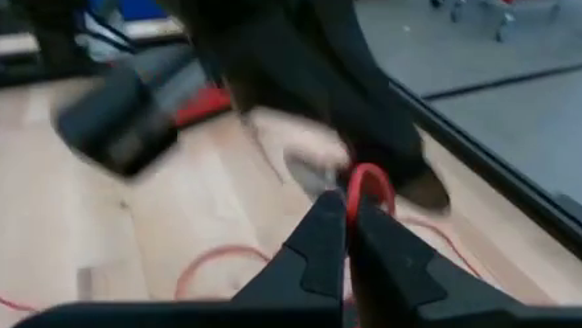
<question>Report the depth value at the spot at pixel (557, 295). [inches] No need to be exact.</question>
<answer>Around 12 inches</answer>
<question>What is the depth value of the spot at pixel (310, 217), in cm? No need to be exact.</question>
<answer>Around 9 centimetres</answer>
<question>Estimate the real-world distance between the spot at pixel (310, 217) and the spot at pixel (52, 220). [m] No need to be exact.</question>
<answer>Around 0.34 metres</answer>
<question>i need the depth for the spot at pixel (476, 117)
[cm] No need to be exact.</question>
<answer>Around 193 centimetres</answer>
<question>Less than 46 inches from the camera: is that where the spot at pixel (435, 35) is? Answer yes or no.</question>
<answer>No</answer>
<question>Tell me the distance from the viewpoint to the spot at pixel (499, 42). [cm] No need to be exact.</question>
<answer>Around 264 centimetres</answer>
